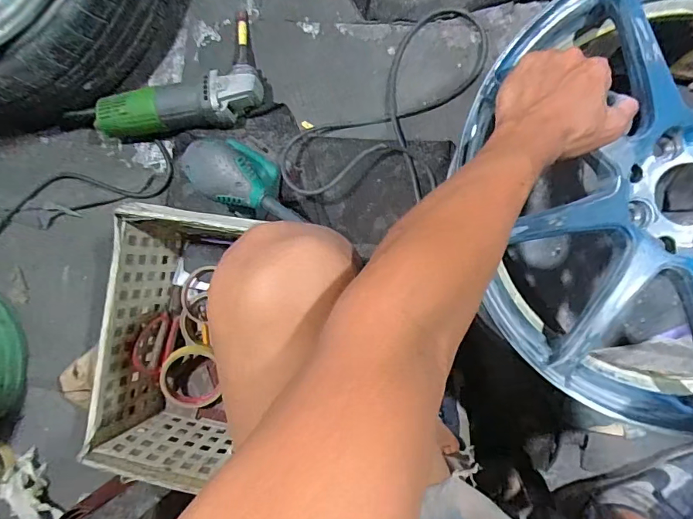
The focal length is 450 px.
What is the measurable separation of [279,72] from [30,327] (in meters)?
0.599

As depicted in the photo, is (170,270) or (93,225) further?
(93,225)

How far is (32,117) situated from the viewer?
678mm

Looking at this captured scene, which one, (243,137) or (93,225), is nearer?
(243,137)

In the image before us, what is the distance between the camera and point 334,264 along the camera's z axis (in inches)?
10.05

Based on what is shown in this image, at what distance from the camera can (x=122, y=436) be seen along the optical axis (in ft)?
2.009

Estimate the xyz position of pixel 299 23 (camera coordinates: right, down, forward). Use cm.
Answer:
(-7.0, -35.1, 66.5)

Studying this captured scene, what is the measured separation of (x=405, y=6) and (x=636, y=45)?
0.338 metres

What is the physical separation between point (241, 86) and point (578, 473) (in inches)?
27.85

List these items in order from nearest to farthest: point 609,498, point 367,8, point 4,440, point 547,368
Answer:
point 547,368 → point 609,498 → point 367,8 → point 4,440

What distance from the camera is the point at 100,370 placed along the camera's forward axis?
57.5 cm

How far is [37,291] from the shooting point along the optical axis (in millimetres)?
740

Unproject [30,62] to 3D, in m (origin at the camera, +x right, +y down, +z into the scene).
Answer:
(-0.398, -0.249, 0.563)

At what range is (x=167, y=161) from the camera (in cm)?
70.6

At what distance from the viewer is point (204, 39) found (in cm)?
69.0

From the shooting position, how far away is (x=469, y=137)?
16.68 inches

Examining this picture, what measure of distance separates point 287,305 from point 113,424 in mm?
498

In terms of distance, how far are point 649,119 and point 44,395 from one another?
98.1cm

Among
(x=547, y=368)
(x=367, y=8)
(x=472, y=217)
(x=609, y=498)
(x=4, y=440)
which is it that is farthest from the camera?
(x=4, y=440)

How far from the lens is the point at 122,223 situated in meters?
0.565

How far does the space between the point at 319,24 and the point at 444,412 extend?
56.7 cm

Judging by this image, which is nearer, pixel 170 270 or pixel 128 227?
pixel 128 227

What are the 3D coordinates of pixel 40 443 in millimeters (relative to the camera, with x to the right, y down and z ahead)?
(-529, 319, 773)
